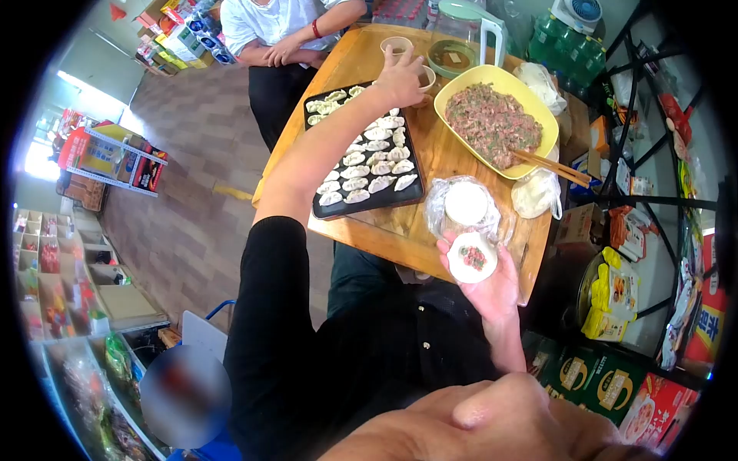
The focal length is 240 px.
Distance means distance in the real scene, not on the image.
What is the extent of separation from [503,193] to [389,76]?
0.326m

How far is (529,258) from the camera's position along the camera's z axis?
0.424 metres

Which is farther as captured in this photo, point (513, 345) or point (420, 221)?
point (420, 221)

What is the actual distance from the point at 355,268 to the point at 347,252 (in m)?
0.046

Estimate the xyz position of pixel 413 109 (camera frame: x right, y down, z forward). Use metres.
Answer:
(0.090, -0.287, 0.483)

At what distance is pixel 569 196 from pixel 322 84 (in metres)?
1.351

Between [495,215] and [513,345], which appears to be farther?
[495,215]

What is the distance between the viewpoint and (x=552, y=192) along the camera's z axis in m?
0.348

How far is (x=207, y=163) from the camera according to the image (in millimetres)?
1263

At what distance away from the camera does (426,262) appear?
44.9cm

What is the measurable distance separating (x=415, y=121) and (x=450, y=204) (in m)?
0.207

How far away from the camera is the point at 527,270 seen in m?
0.423

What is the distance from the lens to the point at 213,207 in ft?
4.098

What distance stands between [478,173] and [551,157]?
20.9cm

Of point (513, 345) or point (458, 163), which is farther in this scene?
point (458, 163)

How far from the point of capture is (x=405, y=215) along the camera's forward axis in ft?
1.518

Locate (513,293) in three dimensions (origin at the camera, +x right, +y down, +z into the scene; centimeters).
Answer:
(20.8, 8.8, 30.2)

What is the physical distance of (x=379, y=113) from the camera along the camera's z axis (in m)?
0.345

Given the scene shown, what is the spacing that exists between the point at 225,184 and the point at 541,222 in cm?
157.3

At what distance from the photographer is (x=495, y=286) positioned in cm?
31.9

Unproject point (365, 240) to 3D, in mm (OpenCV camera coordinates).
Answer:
(-18, 11, 467)
